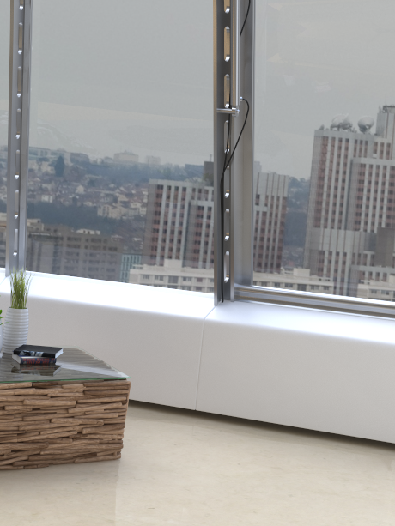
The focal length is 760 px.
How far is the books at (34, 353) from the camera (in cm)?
409.0
